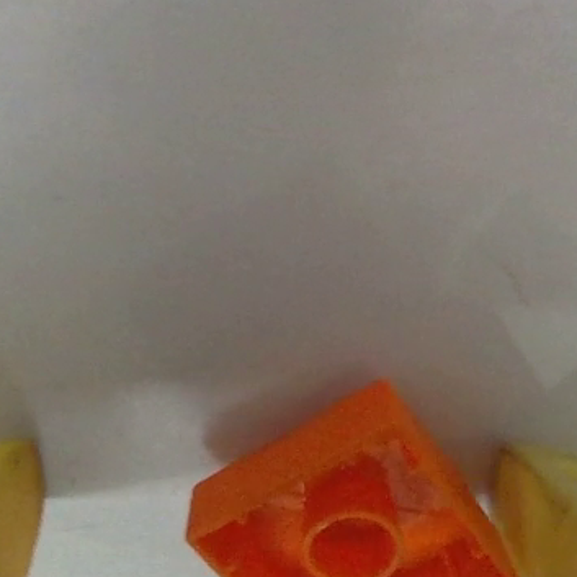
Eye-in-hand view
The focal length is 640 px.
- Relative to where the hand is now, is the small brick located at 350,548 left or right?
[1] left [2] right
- 2
